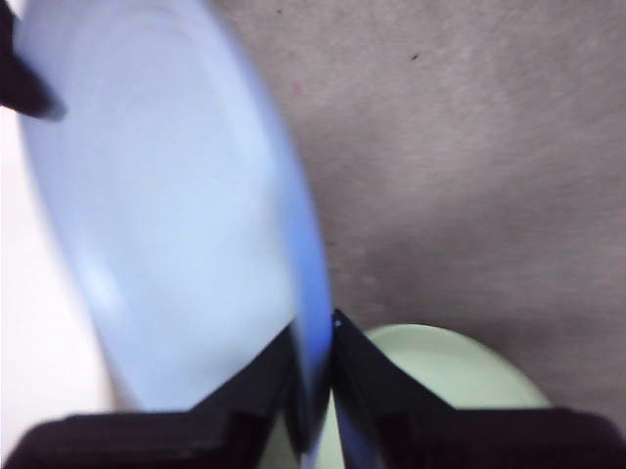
the spot at pixel x=132, y=327 distance to camera - 24.7 cm
farther target (the spot at pixel x=559, y=28, the spot at pixel x=310, y=105) - The spot at pixel x=310, y=105
the spot at pixel x=373, y=26 vs the spot at pixel x=84, y=235 closest - The spot at pixel x=84, y=235
closer one (the spot at pixel x=265, y=112, the spot at pixel x=197, y=413) - The spot at pixel x=197, y=413
est. distance the spot at pixel x=373, y=26 to the spot at pixel x=559, y=28 - 14.6 cm
spatial distance the spot at pixel x=132, y=327 to the spot at pixel x=310, y=105 - 25.8 cm
